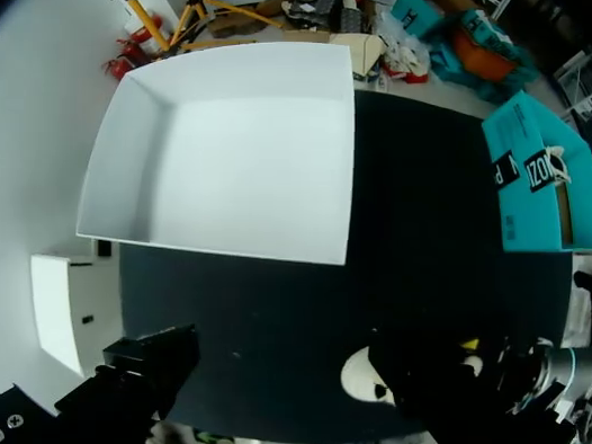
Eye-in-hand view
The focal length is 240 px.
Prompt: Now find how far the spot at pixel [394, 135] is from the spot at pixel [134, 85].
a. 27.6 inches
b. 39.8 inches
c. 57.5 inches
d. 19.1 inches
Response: d

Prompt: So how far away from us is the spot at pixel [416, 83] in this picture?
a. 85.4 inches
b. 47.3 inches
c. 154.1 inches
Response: b

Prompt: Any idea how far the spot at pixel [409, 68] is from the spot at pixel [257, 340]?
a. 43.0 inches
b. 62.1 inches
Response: b

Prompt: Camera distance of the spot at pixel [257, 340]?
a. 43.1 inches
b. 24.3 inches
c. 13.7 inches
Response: c

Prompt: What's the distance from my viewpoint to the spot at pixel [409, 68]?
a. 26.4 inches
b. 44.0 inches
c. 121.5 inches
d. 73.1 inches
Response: b

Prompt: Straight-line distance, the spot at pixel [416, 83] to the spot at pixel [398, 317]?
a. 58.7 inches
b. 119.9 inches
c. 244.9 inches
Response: a

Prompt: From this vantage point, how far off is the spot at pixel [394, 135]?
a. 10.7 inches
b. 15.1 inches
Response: b

